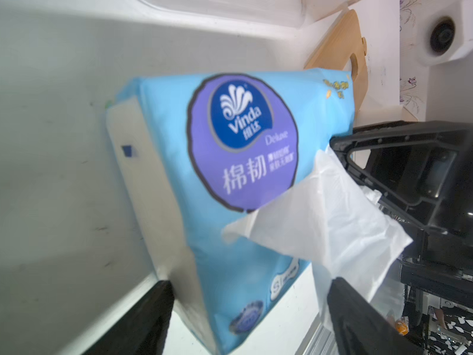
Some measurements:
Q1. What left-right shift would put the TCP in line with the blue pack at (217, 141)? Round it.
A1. 1cm left

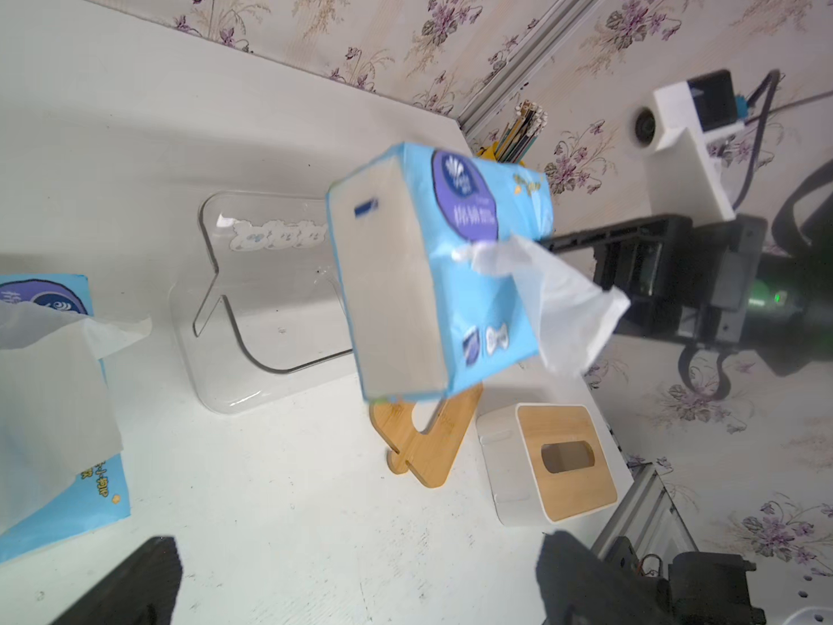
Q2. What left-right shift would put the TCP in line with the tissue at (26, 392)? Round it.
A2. 14cm left

